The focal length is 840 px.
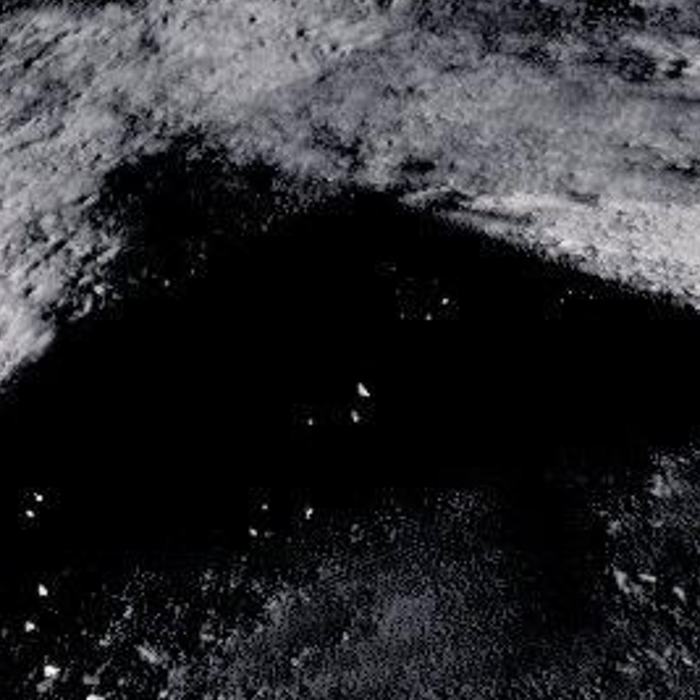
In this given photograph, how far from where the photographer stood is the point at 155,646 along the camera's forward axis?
130 inches

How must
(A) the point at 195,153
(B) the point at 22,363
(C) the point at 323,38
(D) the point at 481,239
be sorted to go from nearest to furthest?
(D) the point at 481,239 → (B) the point at 22,363 → (A) the point at 195,153 → (C) the point at 323,38

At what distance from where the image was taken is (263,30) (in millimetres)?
16301

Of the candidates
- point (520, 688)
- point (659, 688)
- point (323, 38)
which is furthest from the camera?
point (323, 38)

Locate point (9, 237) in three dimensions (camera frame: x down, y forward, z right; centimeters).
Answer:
(-118, 994, -386)

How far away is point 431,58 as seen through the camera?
45.5 feet

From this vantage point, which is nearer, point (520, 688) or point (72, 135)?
point (520, 688)

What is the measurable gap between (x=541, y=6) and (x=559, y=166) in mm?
7588

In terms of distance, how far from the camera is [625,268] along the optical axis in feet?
17.6

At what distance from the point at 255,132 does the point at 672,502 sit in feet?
32.1

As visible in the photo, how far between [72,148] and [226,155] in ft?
8.17

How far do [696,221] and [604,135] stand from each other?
3114mm

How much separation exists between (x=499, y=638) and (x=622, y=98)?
30.4ft

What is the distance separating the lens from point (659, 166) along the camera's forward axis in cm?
844

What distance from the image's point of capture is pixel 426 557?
3304 millimetres

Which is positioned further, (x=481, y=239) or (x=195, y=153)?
(x=195, y=153)

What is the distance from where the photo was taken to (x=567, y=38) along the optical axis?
13.9 meters

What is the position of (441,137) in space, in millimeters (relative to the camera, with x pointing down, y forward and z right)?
(-2402, 10645, 1094)

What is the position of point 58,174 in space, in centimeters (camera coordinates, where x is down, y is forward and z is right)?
(-213, 1144, -374)

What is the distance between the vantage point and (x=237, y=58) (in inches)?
593

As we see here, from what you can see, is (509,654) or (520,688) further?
(509,654)

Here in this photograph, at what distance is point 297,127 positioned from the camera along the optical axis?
468 inches

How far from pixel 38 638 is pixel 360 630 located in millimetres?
1659
